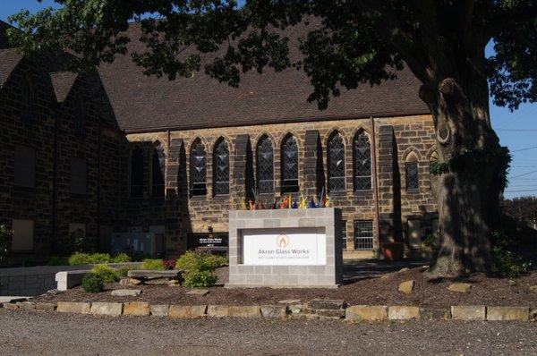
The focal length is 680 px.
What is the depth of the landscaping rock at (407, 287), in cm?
1378.1
